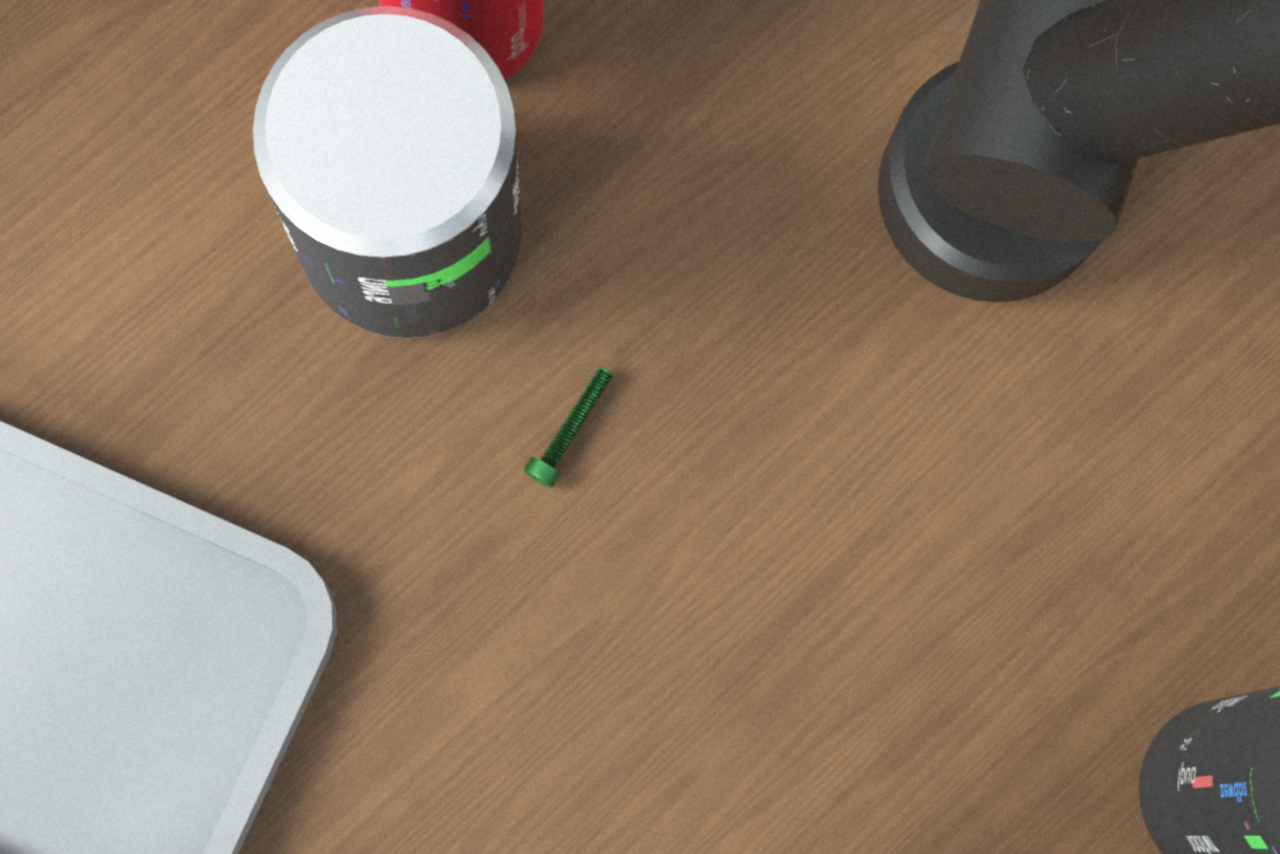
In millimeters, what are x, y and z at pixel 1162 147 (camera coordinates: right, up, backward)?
(141, 75, -587)

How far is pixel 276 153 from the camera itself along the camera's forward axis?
0.609 metres

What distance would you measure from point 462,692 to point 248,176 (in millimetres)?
185

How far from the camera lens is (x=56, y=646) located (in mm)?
688

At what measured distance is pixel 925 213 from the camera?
0.691 metres

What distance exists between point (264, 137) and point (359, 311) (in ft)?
0.284

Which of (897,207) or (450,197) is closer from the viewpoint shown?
(450,197)

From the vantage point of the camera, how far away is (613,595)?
2.297 ft

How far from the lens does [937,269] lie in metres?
0.704

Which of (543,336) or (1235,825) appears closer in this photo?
(1235,825)

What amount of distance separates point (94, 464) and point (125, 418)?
2.4 cm

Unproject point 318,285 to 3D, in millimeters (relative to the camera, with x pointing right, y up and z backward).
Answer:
(-101, 45, -685)

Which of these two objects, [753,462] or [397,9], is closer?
[397,9]

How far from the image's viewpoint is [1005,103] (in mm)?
612

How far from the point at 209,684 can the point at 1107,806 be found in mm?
288

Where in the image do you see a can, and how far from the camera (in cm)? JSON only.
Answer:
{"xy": [393, 169], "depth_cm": 61.0}

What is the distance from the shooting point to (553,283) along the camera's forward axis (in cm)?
71.9

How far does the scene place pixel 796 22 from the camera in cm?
73.8
